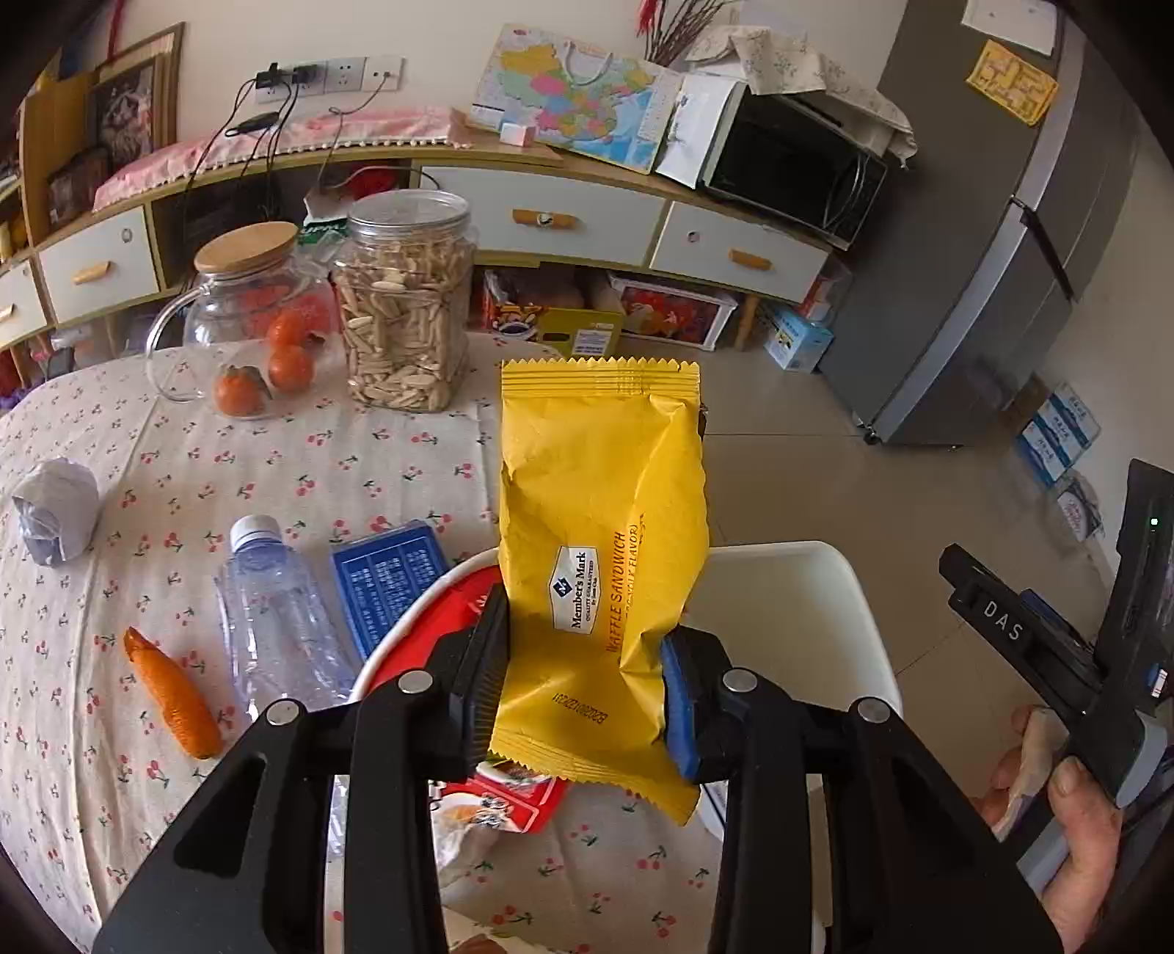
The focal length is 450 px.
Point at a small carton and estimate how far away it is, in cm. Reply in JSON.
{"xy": [797, 343], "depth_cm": 114.3}
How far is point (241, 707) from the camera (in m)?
0.17
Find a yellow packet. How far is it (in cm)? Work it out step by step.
Position in the image: (605, 531)
Edge pixels: (505, 586), (689, 591)
Apparent size = √((689 - 505)² + (591 - 586)²) = 184 px
Physical size ≈ 4.3 cm
Depth = focal length · physical size / apparent size = 450 · 4.3 / 184 = 10.5 cm
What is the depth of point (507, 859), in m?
0.16
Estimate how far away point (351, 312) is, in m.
0.26
